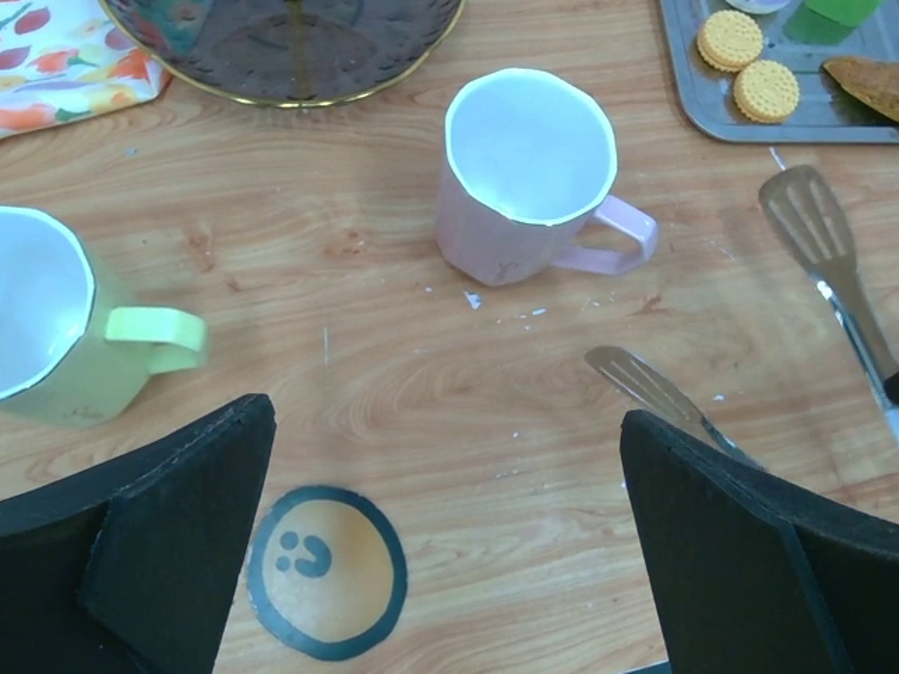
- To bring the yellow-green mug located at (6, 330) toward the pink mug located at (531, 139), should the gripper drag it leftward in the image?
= no
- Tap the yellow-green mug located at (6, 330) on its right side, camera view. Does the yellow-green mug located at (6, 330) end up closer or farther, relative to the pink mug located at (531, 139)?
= farther
